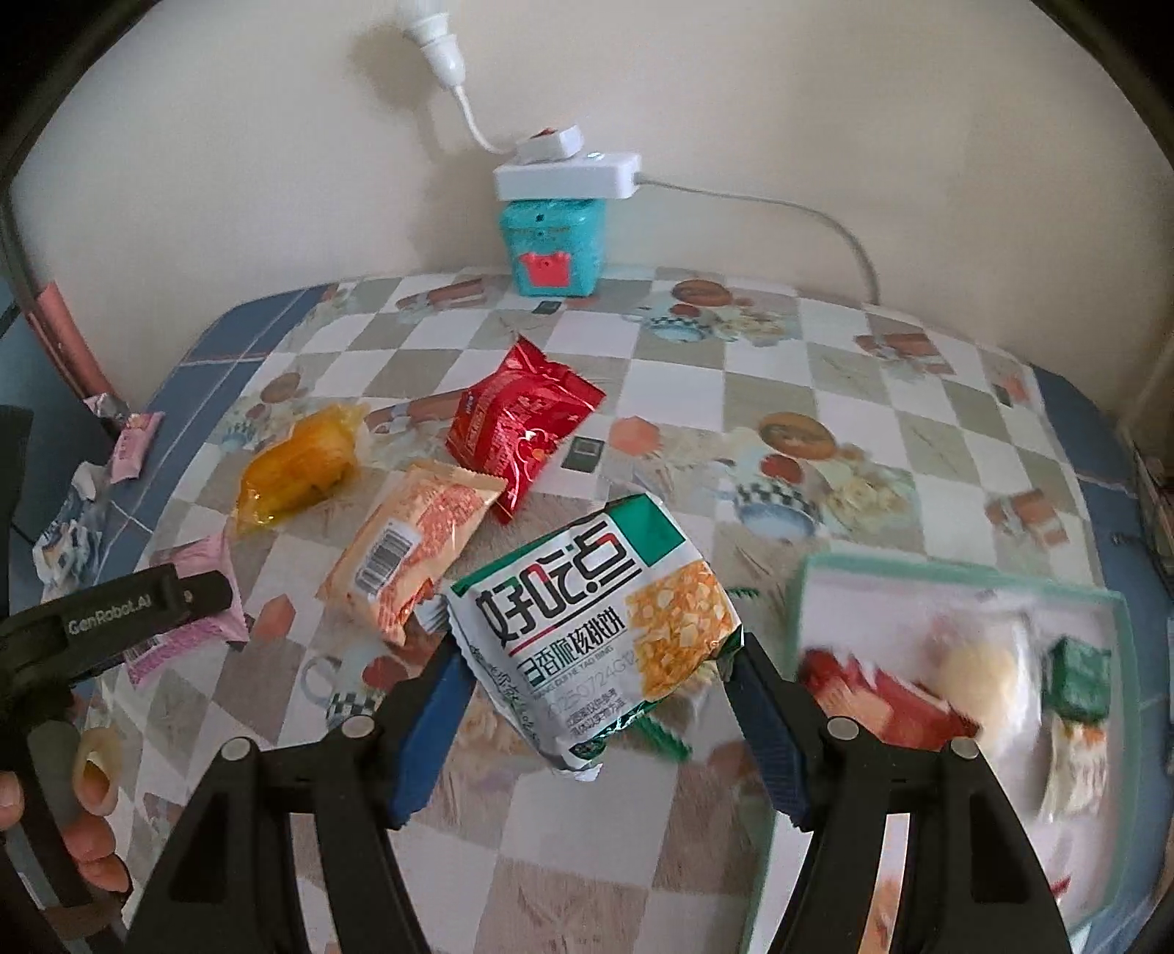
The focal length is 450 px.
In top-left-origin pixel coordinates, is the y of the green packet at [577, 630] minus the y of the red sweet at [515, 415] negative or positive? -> positive
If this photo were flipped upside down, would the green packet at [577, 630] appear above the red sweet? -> yes
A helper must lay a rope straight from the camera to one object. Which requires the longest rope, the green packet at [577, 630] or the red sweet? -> the red sweet
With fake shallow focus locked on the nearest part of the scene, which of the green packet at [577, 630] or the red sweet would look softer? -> the red sweet
